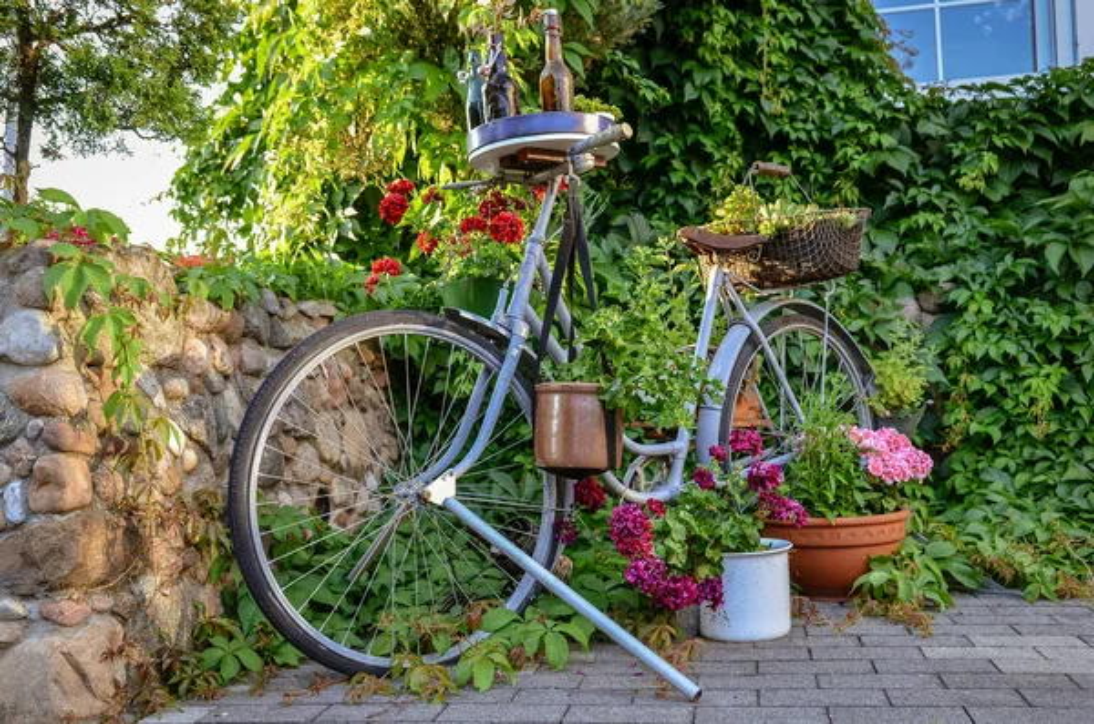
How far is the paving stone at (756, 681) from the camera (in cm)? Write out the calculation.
Edge pixels: (698, 683), (814, 681)
Physical size ~ 25.2 cm
Size in the image = sqrt((814 - 698)**2 + (683 - 681)**2) = 116 px
Focal length ~ 1110 px
Distance = focal length * physical size / size in the image = 1110 * 25.2 / 116 = 241.1 cm
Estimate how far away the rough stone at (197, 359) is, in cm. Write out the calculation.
Edge pixels: (195, 337), (195, 376)
Physical size ~ 9.6 cm
Size in the image = 376 - 337 = 39 px
Distance = focal length * physical size / size in the image = 1110 * 9.6 / 39 = 273.2 cm
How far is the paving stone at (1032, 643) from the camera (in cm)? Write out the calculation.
Edge pixels: (970, 640), (1085, 643)
Physical size ~ 28.3 cm
Size in the image = sqrt((1085 - 970)**2 + (643 - 640)**2) = 115 px
Distance = focal length * physical size / size in the image = 1110 * 28.3 / 115 = 273.2 cm
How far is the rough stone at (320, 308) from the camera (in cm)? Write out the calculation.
Edge pixels: (297, 309), (338, 309)
Physical size ~ 12.5 cm
Size in the image = 338 - 297 = 41 px
Distance = focal length * physical size / size in the image = 1110 * 12.5 / 41 = 338.4 cm
